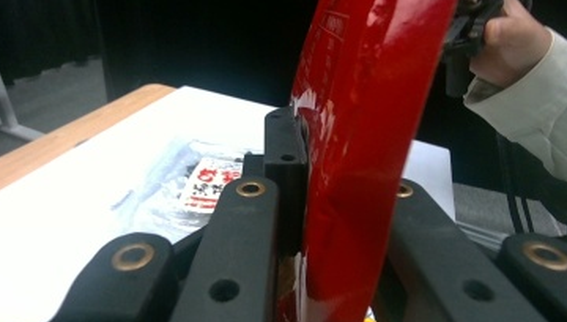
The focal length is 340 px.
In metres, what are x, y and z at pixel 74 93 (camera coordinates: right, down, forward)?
(-1.289, -0.414, 2.086)

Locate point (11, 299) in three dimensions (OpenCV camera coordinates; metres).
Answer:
(-0.226, 0.115, 0.285)

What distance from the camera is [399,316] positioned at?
0.067 m

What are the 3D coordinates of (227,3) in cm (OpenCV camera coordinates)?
(-18.3, -51.4, 110.4)

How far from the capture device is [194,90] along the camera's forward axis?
0.674 m

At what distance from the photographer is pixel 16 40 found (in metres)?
2.032

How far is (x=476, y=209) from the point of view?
4.482ft

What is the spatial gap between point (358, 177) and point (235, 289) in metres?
0.027

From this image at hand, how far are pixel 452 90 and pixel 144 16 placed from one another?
4.381ft

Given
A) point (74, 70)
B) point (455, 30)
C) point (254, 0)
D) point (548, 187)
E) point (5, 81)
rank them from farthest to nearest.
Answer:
1. point (74, 70)
2. point (5, 81)
3. point (254, 0)
4. point (548, 187)
5. point (455, 30)

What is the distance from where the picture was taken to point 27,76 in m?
2.166

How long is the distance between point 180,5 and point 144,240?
1363mm

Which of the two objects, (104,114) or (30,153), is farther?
(104,114)

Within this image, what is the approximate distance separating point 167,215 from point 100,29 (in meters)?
1.313

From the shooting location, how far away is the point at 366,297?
65mm

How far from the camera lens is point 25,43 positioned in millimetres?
2088

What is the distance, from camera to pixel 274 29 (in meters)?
1.021

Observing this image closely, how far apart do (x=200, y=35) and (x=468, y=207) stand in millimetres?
1231

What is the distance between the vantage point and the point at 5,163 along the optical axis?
1.496ft

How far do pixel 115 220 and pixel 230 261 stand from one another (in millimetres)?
358

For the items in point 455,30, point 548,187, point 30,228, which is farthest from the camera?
point 548,187

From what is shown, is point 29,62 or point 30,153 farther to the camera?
point 29,62
